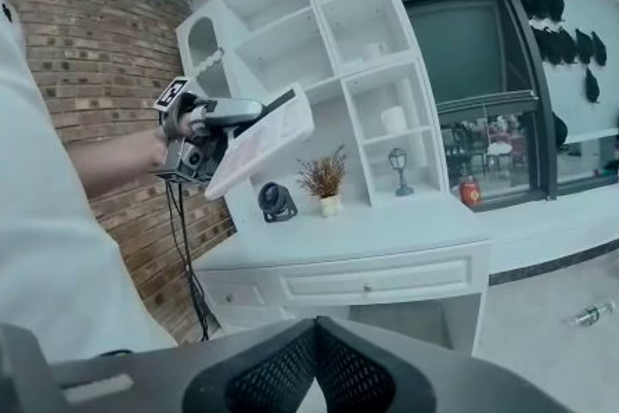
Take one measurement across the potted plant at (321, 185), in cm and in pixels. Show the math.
Real size ≈ 23.0 cm
Edge pixels: (321, 157), (321, 214)
Size in pixels = 214 − 157 = 57 px
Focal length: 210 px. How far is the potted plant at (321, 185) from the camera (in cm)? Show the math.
Distance from the camera = focal length × real size / size in pixels = 210 × 23.0 / 57 = 84.7 cm
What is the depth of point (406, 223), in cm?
57.3
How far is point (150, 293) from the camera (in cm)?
68.2
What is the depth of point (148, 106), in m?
0.757
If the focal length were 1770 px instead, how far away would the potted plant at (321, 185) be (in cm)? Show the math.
Distance from the camera = focal length × real size / size in pixels = 1770 × 23.0 / 57 = 714.2 cm
